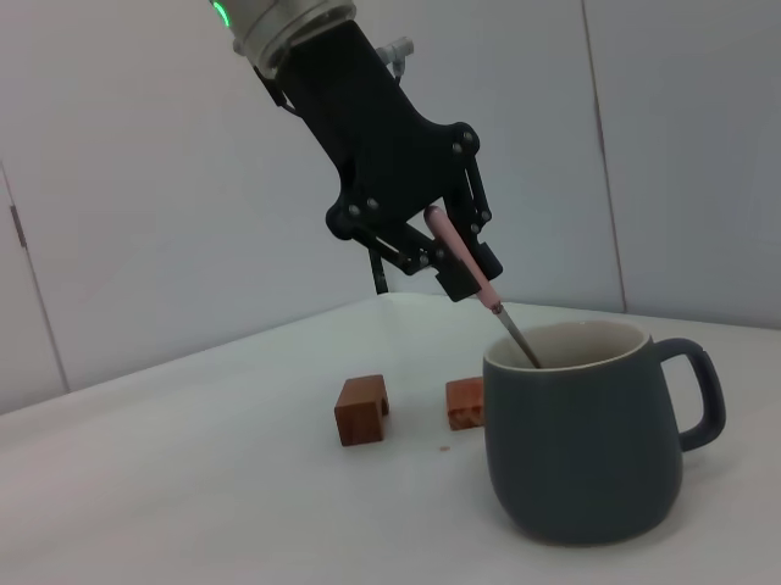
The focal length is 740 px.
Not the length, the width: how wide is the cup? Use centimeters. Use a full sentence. The estimated width of the cup is 12.7 cm.
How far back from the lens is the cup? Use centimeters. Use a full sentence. The camera sees the cup at a depth of 33.3 cm.
